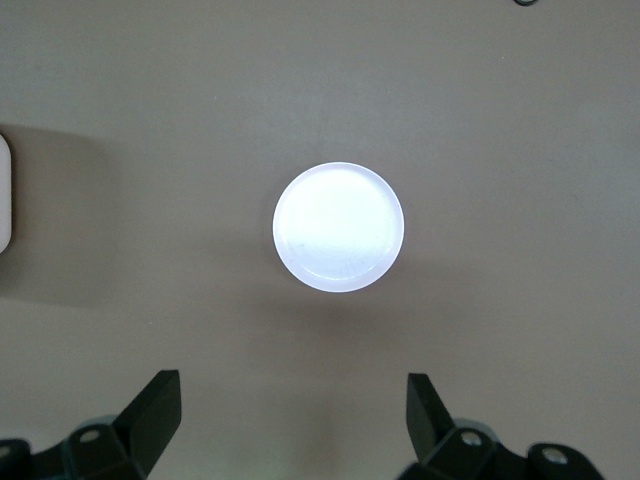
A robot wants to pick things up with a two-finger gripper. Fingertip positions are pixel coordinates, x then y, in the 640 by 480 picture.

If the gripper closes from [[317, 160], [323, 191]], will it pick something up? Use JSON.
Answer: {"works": true}

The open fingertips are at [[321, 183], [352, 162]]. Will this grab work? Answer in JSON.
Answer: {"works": false, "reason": "slips"}

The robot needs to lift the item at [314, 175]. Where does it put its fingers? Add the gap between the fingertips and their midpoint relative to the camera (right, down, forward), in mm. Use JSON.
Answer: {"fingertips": [[336, 153], [336, 192]], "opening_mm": 54, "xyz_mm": [20, -97, 549]}

